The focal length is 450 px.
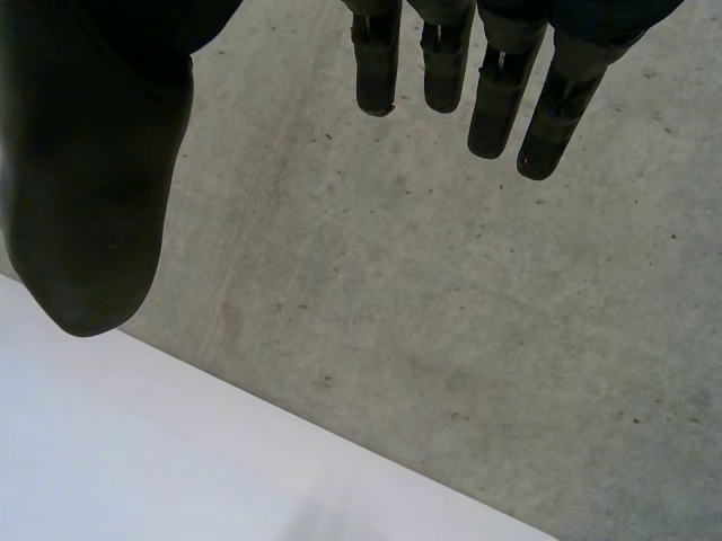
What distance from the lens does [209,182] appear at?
709 millimetres

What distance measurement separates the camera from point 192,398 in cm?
64.2

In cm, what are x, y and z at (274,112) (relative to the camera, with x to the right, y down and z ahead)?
(-12.6, -23.8, 68.2)

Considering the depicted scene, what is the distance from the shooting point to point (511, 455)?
658 millimetres

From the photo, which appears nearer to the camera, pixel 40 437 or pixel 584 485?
pixel 40 437

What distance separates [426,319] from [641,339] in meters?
0.297

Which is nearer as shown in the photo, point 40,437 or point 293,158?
point 40,437

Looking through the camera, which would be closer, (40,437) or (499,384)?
(40,437)

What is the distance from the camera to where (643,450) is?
62.4cm

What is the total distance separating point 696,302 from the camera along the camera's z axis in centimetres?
59.6

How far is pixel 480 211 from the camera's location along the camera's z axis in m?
0.640

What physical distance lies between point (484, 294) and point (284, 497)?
0.379 metres

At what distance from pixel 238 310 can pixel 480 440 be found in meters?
0.424

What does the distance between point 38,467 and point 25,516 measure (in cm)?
5.7

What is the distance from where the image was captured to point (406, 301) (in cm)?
66.8

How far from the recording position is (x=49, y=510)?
39.4 cm

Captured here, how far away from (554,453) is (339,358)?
346 millimetres

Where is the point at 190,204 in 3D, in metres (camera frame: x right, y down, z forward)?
(-0.270, -0.101, 0.718)

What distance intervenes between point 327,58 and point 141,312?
511 mm

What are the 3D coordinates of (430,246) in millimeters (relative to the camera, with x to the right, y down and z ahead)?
(108, -30, 656)

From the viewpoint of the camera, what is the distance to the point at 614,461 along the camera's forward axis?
0.633m
